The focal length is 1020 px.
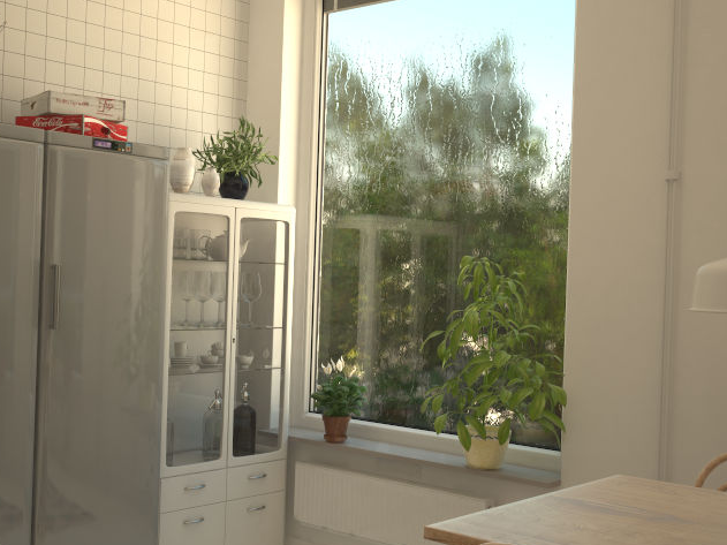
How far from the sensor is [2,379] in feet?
11.4

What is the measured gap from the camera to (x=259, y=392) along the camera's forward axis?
179 inches

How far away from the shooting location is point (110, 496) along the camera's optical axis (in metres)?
3.84

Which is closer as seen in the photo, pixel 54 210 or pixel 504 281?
pixel 54 210

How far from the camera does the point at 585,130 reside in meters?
3.88

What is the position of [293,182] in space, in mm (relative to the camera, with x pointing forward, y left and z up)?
(4981, 344, 439)

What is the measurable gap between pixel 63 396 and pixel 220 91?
1.87 m

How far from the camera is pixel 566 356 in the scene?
391 cm

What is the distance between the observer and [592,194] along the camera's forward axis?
385cm

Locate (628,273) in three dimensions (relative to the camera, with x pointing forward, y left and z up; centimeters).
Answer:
(375, -96, 0)

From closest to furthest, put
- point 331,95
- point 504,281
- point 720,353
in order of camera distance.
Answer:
point 720,353
point 504,281
point 331,95

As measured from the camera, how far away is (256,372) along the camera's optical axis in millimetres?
4515

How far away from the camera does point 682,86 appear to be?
12.0ft

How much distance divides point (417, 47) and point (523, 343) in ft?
4.65

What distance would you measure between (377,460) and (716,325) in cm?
160

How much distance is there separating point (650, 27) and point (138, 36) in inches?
86.5

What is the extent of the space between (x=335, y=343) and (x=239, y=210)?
87 cm

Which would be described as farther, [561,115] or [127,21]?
[127,21]

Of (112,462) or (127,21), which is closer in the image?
(112,462)

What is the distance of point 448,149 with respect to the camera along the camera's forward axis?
4488 mm

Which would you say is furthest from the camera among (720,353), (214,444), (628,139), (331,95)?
(331,95)

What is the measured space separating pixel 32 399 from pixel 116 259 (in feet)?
2.00

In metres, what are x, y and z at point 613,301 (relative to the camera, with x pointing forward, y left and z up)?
(3.79, -0.91, -0.11)
